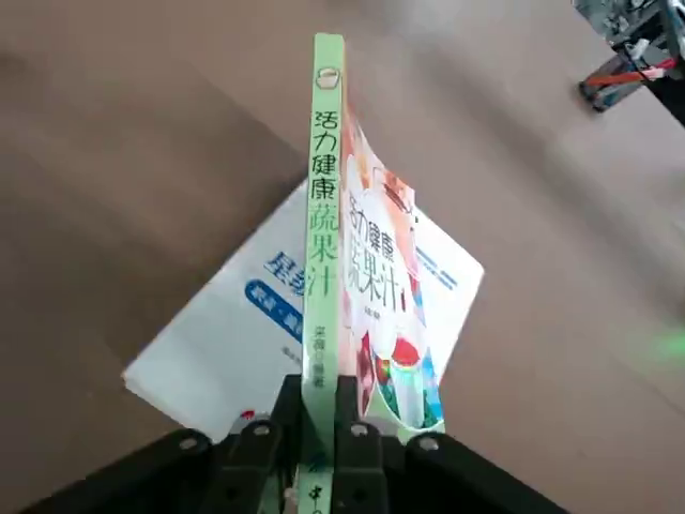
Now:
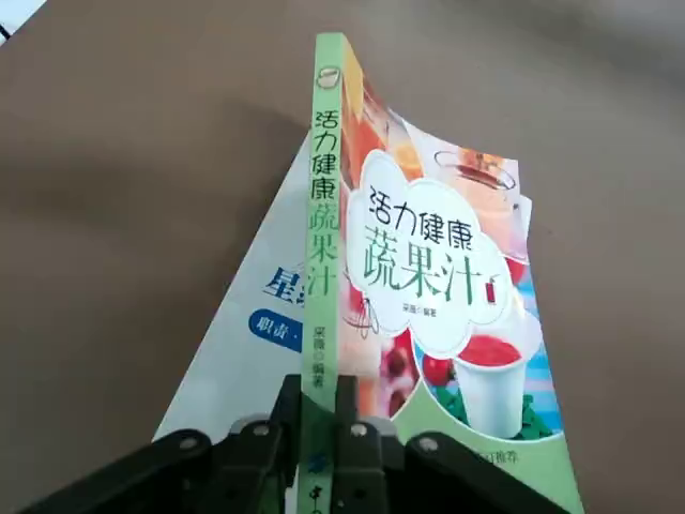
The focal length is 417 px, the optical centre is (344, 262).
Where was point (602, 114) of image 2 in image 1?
[540, 226]
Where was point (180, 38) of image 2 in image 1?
[236, 33]
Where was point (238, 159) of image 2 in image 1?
[258, 152]
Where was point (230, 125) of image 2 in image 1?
[259, 122]
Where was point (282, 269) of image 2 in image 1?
[283, 253]
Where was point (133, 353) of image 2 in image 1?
[121, 284]
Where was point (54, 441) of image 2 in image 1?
[23, 339]
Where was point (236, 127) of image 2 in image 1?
[263, 126]
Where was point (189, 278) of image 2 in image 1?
[190, 237]
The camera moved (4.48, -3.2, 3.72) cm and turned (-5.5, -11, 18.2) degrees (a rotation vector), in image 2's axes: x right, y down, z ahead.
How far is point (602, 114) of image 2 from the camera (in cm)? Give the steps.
Same point in image 1: (540, 226)
Lens distortion: small
With the camera's turn undone = (540, 226) rotated by (5.5, 11, -18.2) degrees = (621, 97)
Shift in x = 621 - 602 = 19 px
Pixels from centre = 621 - 344 = 277 px
Depth = (focal length * move right - pixels from centre * move ahead) / shift = (417 * 4.48 - 277 * 3.72) / 19 = (1868.16 - 1030.44) / 19 = 837.72 / 19 = 44.1 cm
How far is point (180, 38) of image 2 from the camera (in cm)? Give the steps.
Same point in image 1: (236, 33)
Lens distortion: small
With the camera's turn undone = (236, 33) rotated by (5.5, 11, -18.2) degrees = (242, 25)
Shift in x = 242 - 180 = 62 px
Pixels from centre = 242 - 344 = -102 px
Depth = (focal length * move right - pixels from centre * move ahead) / shift = (417 * 4.48 - (-102) * 3.72) / 62 = (1868.16 - (-379.44)) / 62 = 2247.6 / 62 = 36.3 cm
